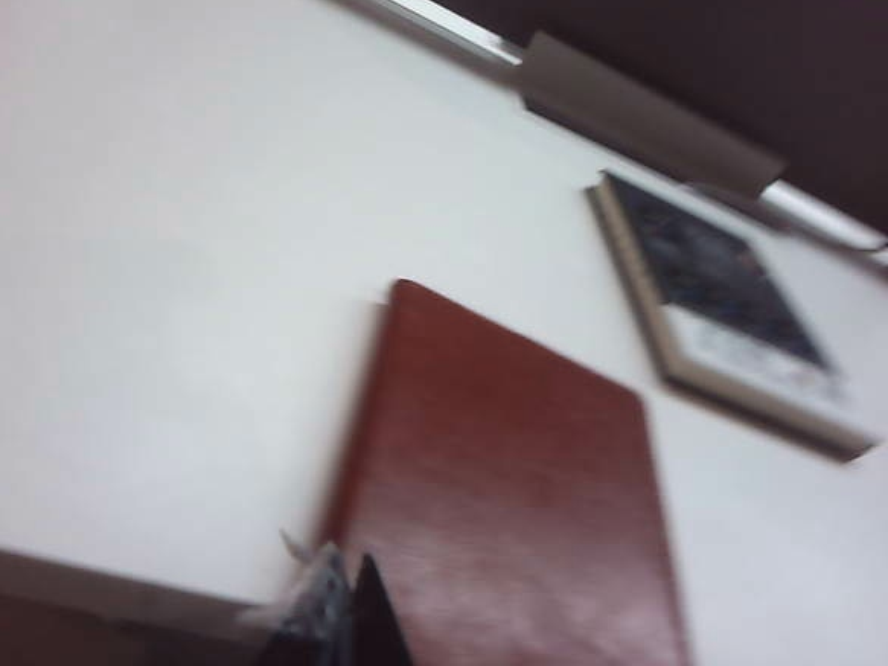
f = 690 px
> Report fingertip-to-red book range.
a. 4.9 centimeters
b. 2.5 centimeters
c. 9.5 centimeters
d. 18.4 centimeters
d.
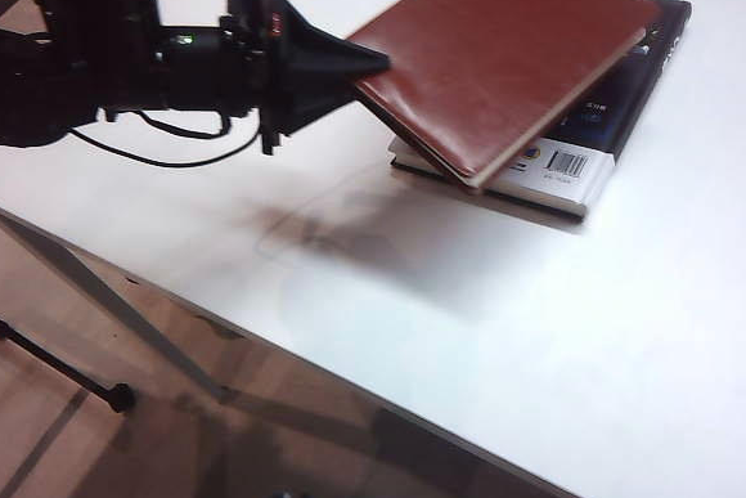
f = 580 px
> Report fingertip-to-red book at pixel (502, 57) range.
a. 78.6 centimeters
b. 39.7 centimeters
b.
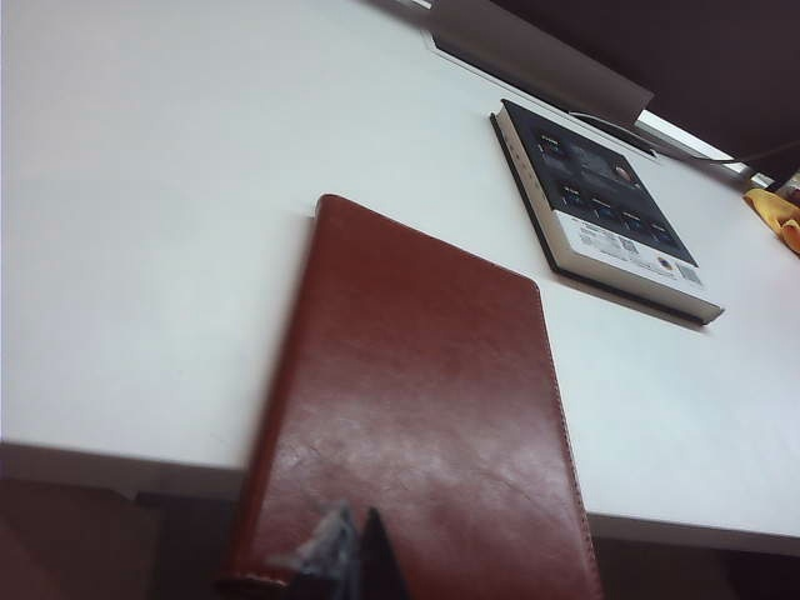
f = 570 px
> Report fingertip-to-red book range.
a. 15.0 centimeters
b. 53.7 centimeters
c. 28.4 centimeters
a.
